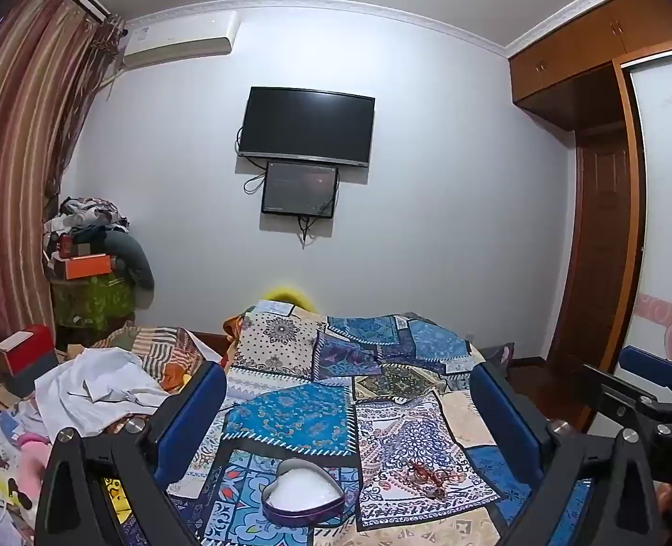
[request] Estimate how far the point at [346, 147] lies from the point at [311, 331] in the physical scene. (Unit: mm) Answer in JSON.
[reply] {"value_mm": 1105}
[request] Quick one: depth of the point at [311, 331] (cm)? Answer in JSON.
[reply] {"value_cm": 87.8}
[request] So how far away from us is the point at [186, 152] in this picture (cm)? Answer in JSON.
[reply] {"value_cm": 150.3}
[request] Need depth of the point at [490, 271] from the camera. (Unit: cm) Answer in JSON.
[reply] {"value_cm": 180.0}
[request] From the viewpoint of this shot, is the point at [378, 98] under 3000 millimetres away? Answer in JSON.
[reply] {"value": true}
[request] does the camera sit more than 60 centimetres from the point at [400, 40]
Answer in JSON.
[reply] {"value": true}
